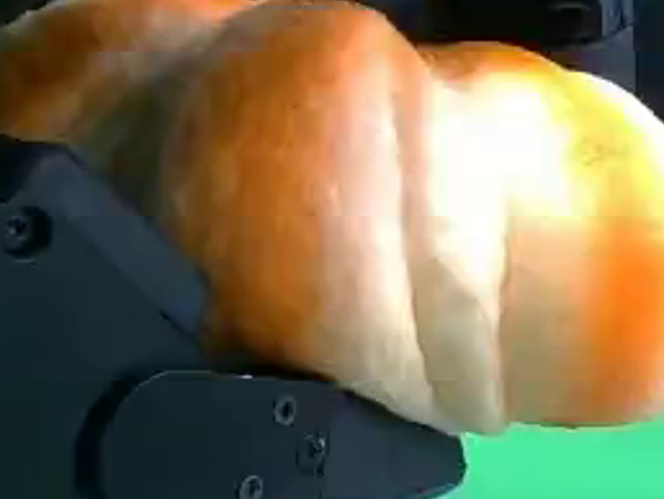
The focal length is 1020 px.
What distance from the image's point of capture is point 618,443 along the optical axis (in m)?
0.287

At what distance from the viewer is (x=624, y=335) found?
111 millimetres

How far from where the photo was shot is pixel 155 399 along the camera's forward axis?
0.091 metres

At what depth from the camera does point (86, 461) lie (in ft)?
0.295

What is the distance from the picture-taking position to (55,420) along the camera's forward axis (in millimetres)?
87

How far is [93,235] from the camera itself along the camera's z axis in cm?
8.7

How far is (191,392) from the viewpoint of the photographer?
0.094m
